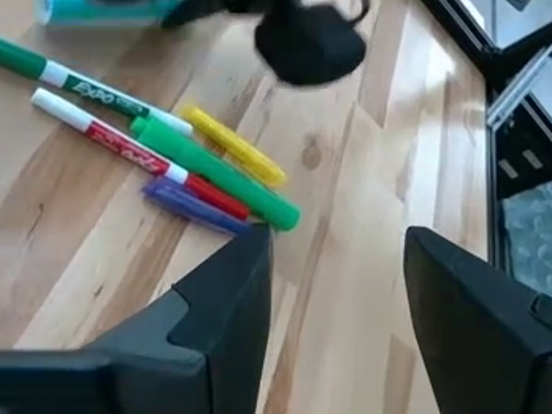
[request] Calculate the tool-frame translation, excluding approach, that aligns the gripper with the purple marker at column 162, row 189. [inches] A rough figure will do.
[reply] 3 inches left, 2 inches down.
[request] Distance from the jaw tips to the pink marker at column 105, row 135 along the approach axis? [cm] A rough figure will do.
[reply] 17 centimeters.
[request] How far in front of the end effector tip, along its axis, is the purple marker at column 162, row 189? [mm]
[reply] 169 millimeters.
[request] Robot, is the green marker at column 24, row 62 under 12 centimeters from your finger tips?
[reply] Nope.
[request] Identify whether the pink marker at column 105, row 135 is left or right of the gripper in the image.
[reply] Left.
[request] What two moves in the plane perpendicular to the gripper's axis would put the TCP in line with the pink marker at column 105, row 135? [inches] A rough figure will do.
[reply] 5 inches left, 1 inch down.
